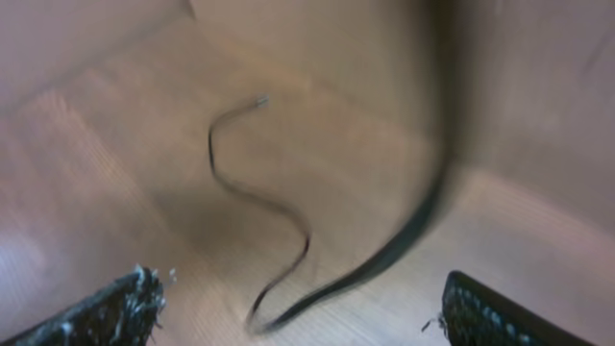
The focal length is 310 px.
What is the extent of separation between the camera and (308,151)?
1.698ft

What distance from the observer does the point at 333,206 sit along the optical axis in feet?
1.488

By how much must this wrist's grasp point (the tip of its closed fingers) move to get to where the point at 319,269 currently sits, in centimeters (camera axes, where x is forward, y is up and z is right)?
(30.9, -9.2, 1.9)

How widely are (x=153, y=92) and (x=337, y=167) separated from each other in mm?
443

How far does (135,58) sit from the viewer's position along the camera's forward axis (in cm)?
75.1

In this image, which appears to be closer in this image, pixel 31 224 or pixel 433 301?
pixel 433 301

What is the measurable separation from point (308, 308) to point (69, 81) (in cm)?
76.3

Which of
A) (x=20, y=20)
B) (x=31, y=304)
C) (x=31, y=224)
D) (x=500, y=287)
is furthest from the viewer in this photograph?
(x=20, y=20)

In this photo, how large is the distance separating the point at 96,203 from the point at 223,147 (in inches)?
8.89

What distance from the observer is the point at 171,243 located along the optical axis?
45.1 cm

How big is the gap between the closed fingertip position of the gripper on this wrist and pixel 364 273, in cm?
32.3

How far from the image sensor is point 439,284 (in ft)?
1.229

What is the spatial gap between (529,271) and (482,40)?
10.96 inches

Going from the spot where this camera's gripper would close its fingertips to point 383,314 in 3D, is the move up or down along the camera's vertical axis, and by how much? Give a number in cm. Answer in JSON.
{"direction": "down", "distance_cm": 13.3}

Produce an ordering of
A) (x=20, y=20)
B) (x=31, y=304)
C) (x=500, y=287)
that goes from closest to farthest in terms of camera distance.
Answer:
(x=500, y=287), (x=31, y=304), (x=20, y=20)

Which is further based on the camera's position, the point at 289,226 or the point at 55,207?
the point at 55,207

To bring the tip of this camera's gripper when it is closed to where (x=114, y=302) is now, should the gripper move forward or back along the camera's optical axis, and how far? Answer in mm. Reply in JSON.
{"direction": "back", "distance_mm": 23}

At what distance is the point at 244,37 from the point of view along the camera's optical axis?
72.6 cm

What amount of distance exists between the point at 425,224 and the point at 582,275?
17.9 cm

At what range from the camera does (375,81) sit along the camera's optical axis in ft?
1.703

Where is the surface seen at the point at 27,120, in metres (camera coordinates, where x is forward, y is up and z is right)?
(0.661, 0.109, -0.594)

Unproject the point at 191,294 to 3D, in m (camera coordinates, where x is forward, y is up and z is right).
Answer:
(0.405, -0.161, -0.148)

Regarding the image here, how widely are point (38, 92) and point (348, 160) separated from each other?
741 mm

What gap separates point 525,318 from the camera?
0.065m

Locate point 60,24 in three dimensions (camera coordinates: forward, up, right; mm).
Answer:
(691, 329, -548)

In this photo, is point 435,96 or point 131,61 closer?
point 435,96

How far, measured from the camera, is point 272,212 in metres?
0.460
